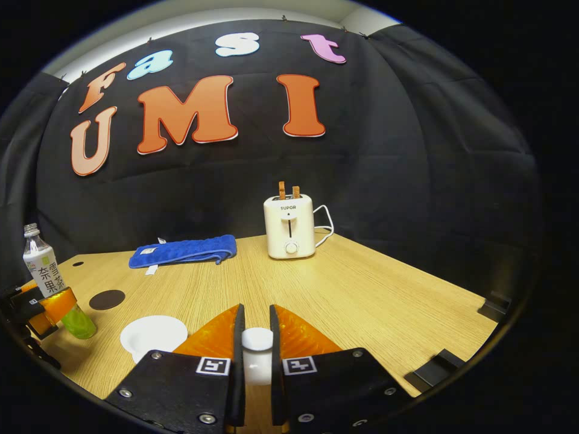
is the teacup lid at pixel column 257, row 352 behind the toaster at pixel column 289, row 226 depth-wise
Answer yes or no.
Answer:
No.
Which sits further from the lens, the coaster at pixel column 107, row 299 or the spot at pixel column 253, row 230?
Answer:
It's the spot at pixel column 253, row 230.
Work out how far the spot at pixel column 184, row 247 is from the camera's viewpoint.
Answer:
It's roughly 0.535 metres from the lens.
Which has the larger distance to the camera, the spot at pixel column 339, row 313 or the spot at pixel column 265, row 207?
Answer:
The spot at pixel column 265, row 207 sits farther back.
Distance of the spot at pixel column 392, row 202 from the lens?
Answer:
Depth: 0.705 metres.
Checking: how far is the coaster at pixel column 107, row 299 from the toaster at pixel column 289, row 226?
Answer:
It comes to 0.475 metres.
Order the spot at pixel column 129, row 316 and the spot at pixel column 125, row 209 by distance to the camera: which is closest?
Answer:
It's the spot at pixel column 129, row 316.
